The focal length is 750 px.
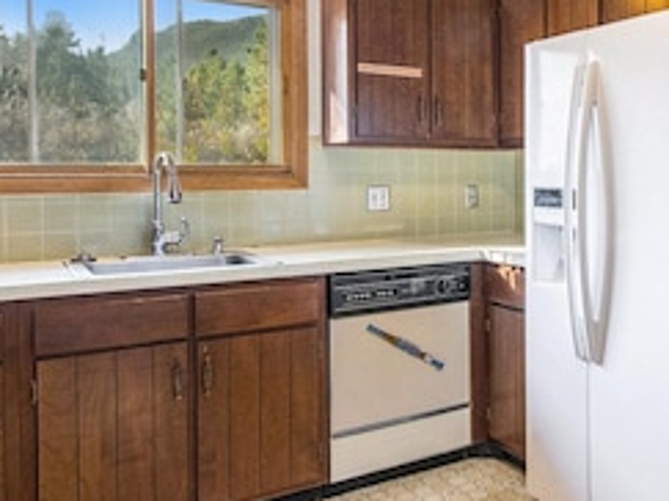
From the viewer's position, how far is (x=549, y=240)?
8.35ft

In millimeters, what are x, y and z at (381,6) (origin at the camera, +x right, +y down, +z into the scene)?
(228, -1106, 3377)

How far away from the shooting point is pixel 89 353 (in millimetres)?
2729

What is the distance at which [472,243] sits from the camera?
11.9 ft

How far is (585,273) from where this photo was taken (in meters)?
2.25

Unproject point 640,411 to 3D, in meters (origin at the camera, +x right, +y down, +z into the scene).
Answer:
(0.91, 0.49, 2.12)

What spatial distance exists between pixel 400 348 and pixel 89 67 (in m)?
1.69

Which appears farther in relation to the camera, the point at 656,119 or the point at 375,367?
the point at 375,367

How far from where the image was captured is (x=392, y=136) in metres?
3.45

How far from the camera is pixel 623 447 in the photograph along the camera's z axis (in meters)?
2.20

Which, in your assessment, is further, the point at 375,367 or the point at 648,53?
the point at 375,367

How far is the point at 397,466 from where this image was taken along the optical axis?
10.5 feet

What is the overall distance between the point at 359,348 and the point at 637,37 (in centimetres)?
163

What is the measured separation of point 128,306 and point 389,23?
5.38 ft

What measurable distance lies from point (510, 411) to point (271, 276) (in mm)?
1142

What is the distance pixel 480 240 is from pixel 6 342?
2048 mm

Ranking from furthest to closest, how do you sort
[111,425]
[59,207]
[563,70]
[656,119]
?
1. [59,207]
2. [111,425]
3. [563,70]
4. [656,119]

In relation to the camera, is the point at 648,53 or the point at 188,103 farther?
the point at 188,103

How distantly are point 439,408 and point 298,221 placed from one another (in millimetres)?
1080

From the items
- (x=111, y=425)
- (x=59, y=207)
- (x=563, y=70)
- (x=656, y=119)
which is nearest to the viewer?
(x=656, y=119)

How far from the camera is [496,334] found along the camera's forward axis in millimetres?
3193

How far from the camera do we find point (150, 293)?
9.11 feet

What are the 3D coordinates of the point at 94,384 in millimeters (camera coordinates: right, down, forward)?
(-713, 415, 2743)
